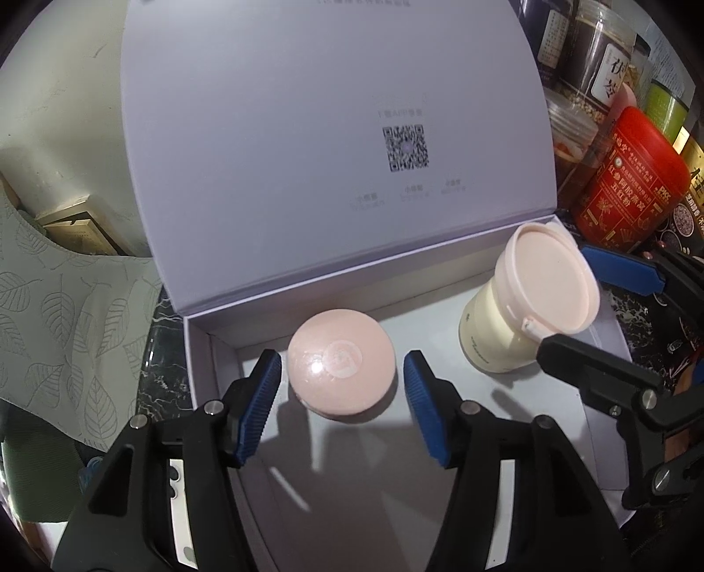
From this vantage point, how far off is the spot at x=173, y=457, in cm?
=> 6.4 cm.
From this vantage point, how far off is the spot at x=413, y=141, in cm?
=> 9.9 cm.
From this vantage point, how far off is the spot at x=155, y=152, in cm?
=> 7.8 cm.
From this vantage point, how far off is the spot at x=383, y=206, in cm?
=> 10.6 cm.
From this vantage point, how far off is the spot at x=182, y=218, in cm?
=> 9.0 cm.
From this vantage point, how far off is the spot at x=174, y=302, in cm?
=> 10.0 cm.
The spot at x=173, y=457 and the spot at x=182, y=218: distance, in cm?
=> 8.9 cm.
